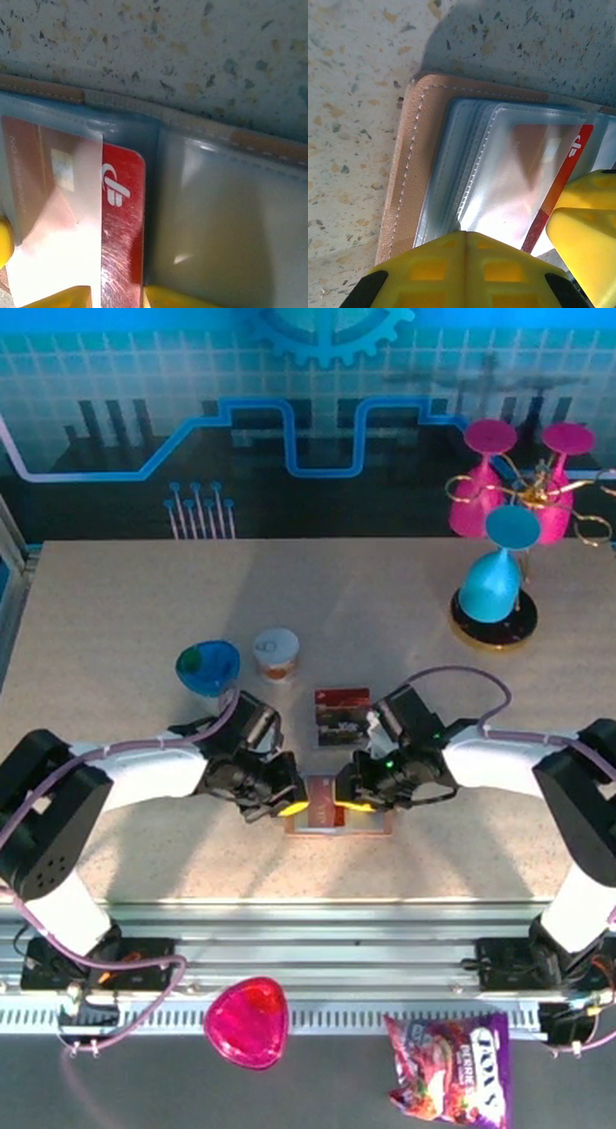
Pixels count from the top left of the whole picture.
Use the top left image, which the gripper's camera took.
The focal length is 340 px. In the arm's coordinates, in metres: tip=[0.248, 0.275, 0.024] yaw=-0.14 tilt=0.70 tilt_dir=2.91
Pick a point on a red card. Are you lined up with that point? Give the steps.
Red card: pixel (123, 217)
Going straight down, the gripper lands at: (121, 298)
Gap right in the picture ≈ 0.001 m
Gap up in the picture ≈ 0.026 m
Picture right, in the arm's axes = (cos(yaw), sin(yaw)) = (cos(-0.14), sin(-0.14)) = (0.990, -0.140)
Picture up, in the arm's axes = (-sin(yaw), cos(yaw)) = (0.140, 0.990)
Move = gap right * picture right + gap up * picture up = 0.001 * (0.990, -0.140) + 0.026 * (0.140, 0.990) = (0.005, 0.026) m
Target = tip + move = (0.248, 0.275) + (0.005, 0.026) = (0.253, 0.301) m
Distance to move = sqrt(0.005^2 + 0.026^2) = 0.026 m
Lined up (within 0.02 m)? 0.026 >= 0.02, so no
